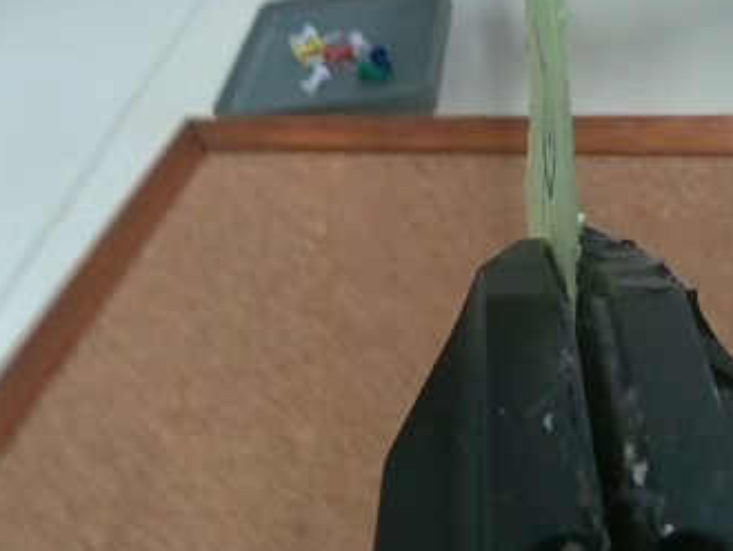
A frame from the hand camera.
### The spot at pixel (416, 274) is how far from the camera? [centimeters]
25.4

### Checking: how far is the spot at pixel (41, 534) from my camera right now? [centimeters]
23.1

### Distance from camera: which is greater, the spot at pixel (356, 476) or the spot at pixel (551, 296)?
spot at pixel (356, 476)

